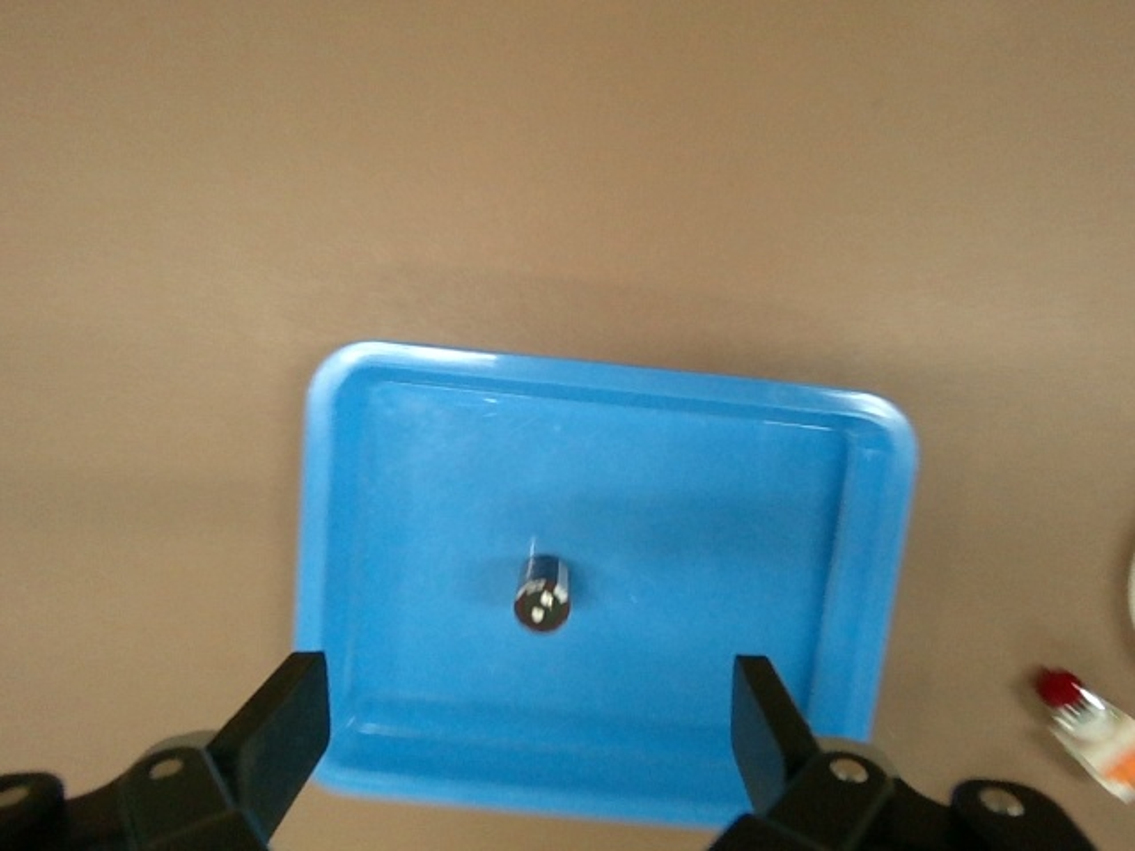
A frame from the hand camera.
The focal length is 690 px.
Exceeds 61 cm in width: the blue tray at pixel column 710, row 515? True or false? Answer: false
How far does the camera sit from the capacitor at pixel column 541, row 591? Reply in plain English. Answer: The camera's distance to the capacitor at pixel column 541, row 591 comes out to 36 cm.
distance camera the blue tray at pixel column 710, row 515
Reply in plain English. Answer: The blue tray at pixel column 710, row 515 appears at a camera distance of 41 cm.
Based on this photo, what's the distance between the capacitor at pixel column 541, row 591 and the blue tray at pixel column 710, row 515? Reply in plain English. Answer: Measured in 3D, the distance from the capacitor at pixel column 541, row 591 to the blue tray at pixel column 710, row 515 is 11 cm.
